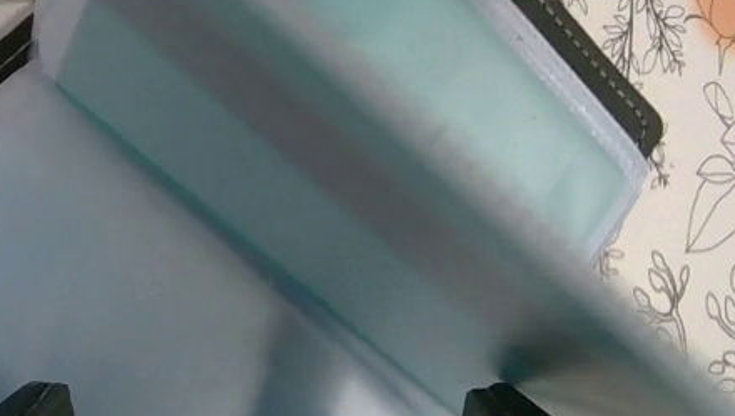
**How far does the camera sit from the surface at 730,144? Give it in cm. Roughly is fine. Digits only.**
18

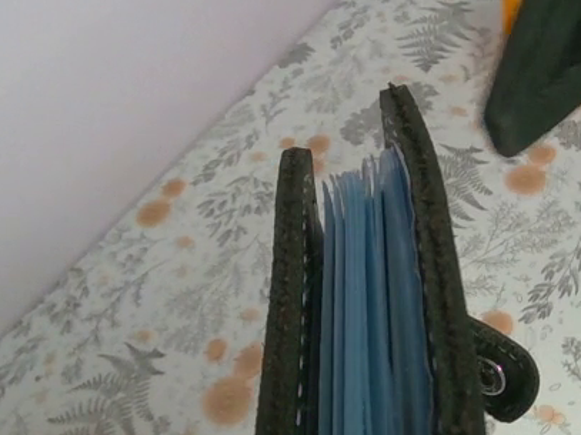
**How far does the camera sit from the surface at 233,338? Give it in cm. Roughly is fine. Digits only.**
58

